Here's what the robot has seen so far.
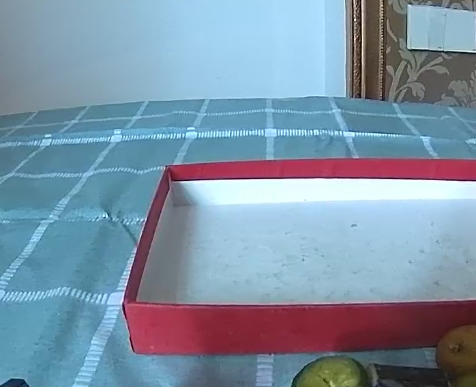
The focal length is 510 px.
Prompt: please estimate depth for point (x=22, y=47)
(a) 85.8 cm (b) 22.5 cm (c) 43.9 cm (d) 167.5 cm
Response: (a)

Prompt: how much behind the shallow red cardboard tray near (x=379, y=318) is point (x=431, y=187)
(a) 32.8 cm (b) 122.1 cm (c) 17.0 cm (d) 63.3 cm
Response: (c)

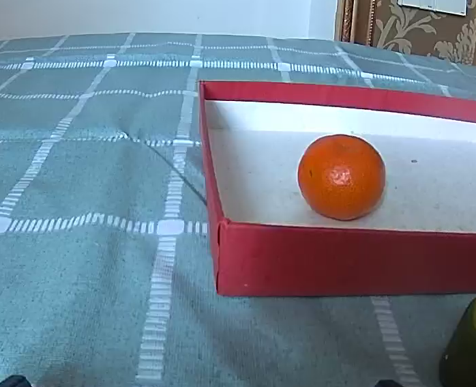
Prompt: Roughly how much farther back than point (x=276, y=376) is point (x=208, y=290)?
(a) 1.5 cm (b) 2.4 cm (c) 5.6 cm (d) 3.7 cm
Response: (d)

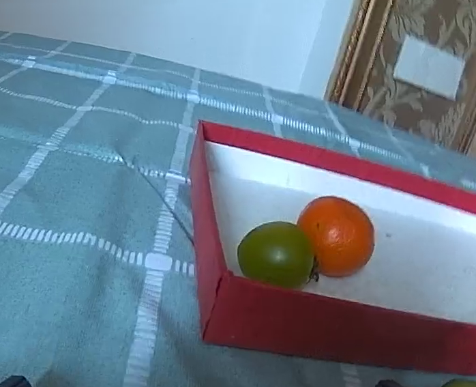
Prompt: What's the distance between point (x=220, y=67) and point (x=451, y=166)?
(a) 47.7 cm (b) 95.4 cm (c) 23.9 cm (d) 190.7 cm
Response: (a)

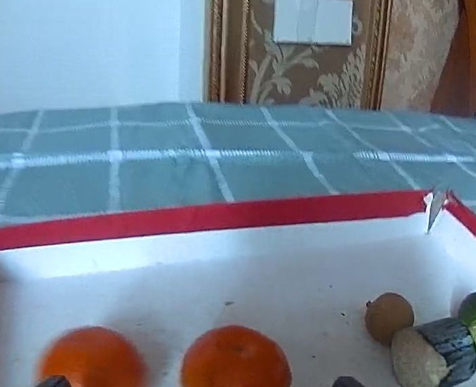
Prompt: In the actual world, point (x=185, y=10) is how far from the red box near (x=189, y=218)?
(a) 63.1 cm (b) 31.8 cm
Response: (a)

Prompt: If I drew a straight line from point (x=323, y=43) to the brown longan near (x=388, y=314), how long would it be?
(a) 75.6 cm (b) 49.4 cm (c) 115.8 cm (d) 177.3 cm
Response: (a)

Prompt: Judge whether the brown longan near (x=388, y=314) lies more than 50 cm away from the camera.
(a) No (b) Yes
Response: (a)

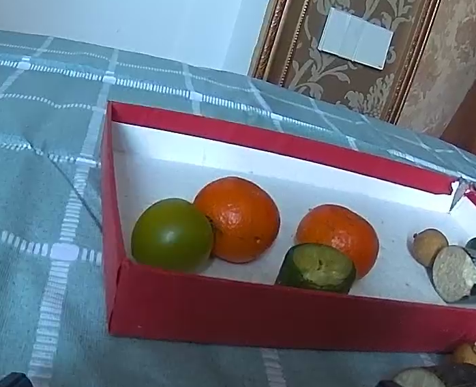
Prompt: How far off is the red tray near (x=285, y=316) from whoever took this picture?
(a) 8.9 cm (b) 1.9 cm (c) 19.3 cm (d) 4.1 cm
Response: (c)

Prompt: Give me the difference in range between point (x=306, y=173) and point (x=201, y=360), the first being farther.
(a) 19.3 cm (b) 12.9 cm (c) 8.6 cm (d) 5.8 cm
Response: (a)

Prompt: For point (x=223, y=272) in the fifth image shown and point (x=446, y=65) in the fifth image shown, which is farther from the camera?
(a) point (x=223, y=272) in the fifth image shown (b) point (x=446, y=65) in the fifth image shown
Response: (b)

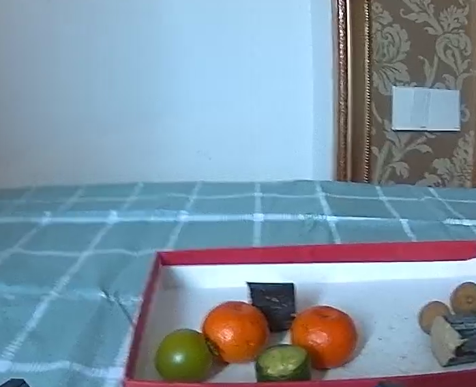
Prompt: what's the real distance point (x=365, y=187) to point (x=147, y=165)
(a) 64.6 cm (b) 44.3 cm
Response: (b)

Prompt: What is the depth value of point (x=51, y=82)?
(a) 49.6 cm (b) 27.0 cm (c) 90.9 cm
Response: (c)

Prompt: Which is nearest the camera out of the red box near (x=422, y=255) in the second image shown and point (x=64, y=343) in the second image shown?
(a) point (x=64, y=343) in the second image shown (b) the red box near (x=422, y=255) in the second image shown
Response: (a)

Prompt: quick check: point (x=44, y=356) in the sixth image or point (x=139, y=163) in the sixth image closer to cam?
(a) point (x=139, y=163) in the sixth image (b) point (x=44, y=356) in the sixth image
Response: (b)

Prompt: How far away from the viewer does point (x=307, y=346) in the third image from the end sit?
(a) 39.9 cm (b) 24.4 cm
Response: (b)

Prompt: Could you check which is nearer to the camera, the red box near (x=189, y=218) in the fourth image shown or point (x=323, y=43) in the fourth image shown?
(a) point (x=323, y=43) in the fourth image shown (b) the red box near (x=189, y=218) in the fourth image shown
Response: (b)

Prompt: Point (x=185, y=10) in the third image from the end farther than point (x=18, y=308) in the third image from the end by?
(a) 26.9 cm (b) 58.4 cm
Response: (b)

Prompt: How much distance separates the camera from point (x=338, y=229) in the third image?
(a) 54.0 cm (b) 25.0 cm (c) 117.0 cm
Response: (b)

